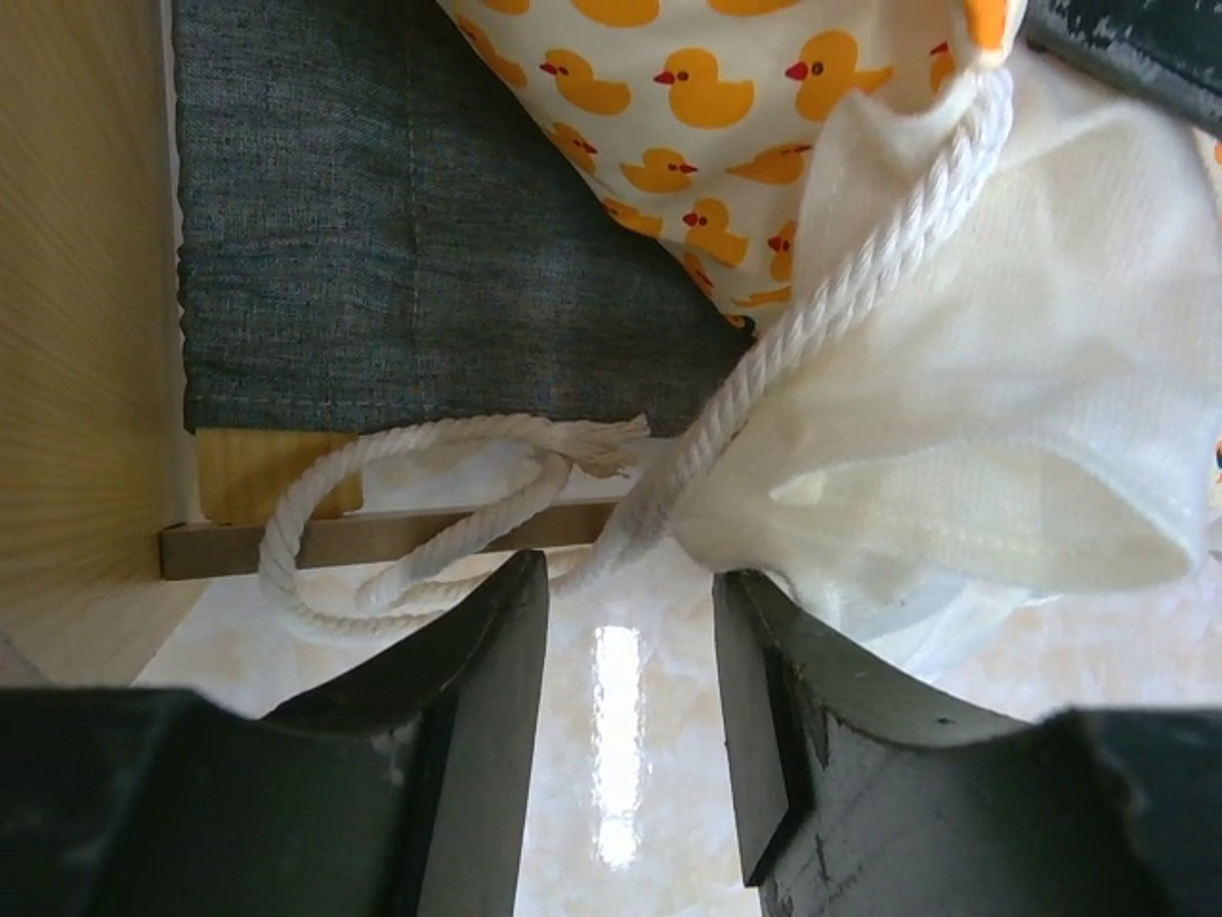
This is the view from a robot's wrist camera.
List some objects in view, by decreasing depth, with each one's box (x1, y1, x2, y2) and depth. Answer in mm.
1. dark denim fabric: [174, 0, 748, 436], 174 mm
2. wooden board: [197, 428, 363, 525], 156 mm
3. wooden board: [160, 501, 617, 581], 141 mm
4. duck print fabric: [443, 0, 1023, 329], 138 mm
5. white rope: [260, 69, 1014, 640], 100 mm
6. white cloth: [676, 50, 1222, 665], 98 mm

